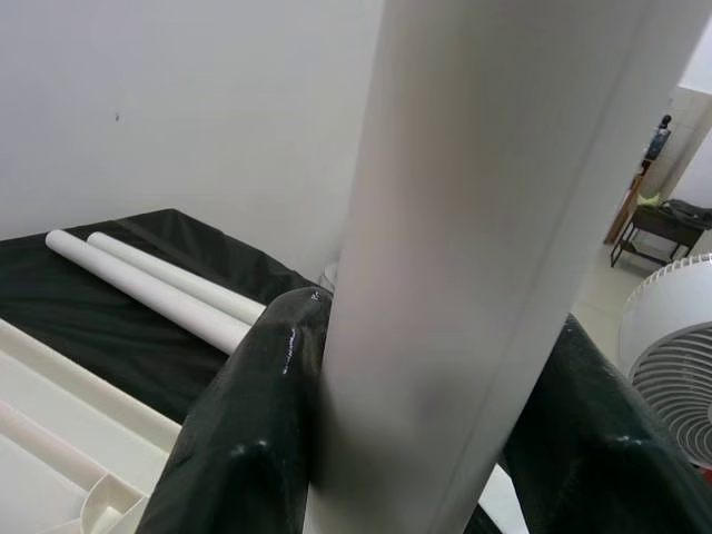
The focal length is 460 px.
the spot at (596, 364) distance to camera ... 6.4cm
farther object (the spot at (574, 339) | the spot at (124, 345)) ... the spot at (124, 345)
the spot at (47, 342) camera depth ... 44.7cm
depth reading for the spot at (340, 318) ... 6.2cm
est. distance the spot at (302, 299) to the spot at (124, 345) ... 46.2cm
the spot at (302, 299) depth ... 8.1cm
